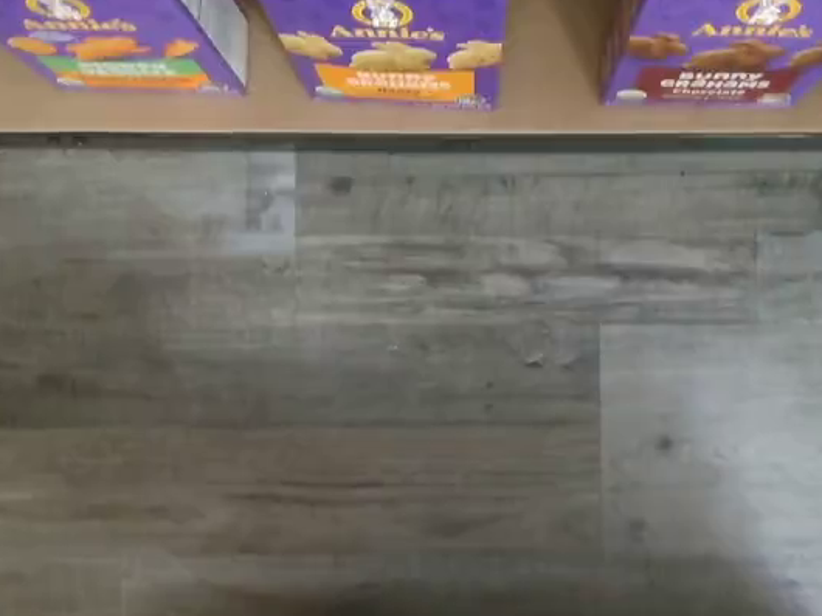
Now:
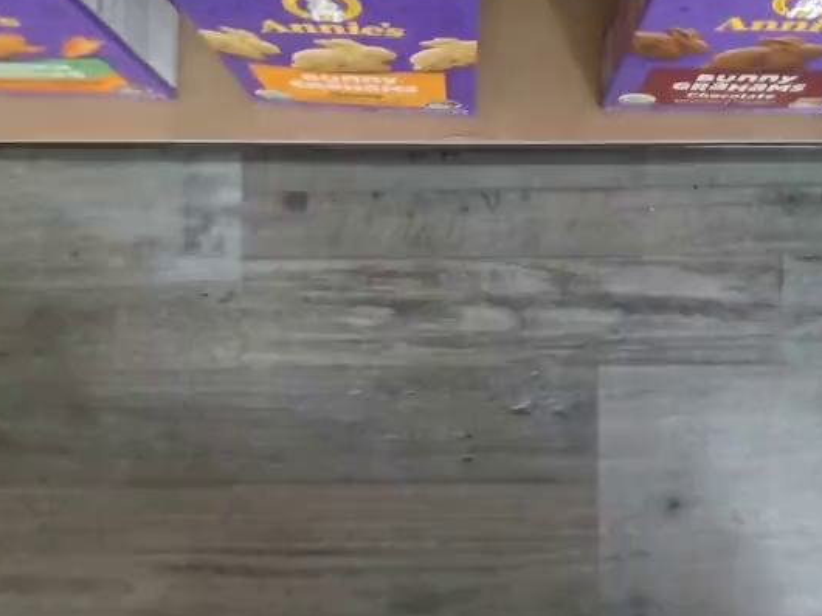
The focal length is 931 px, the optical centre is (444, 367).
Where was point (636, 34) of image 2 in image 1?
[630, 39]
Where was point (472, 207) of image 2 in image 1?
[492, 190]
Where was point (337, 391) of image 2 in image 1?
[377, 347]
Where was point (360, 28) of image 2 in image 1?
[410, 33]
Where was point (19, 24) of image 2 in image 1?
[135, 28]
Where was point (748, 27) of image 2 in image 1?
[718, 32]
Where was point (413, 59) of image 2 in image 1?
[449, 59]
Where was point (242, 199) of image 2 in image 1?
[296, 183]
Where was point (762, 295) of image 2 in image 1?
[739, 265]
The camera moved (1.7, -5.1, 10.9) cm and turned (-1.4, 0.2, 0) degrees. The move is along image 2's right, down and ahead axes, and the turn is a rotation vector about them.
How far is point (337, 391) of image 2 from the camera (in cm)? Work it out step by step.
In image 1: (377, 347)
Lens distortion: small
Without the rotation = (377, 347) rotated by (1.4, -0.2, 0) degrees = (374, 324)
Disparity in y = 324 - 391 = -67 px
Pixels from centre = 324 - 367 = -43 px
Depth = (focal length * move down - pixels from centre * move ahead) / disparity = (931 * (-5.1) - (-43) * 10.9) / (-67) = (-4748.1 - (-468.7)) / (-67) = -4279.4 / (-67) = 63.9 cm
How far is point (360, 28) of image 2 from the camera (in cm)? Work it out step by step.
In image 1: (410, 33)
Lens distortion: small
Without the rotation = (410, 33) rotated by (1.4, -0.2, 0) degrees = (406, 7)
Disparity in x = 406 - 360 = 46 px
Pixels from centre = 406 - 444 = -38 px
Depth = (focal length * move right - pixels from centre * move ahead) / disparity = (931 * 1.7 - (-38) * 10.9) / 46 = (1582.7 - (-414.2)) / 46 = 1996.9 / 46 = 43.4 cm
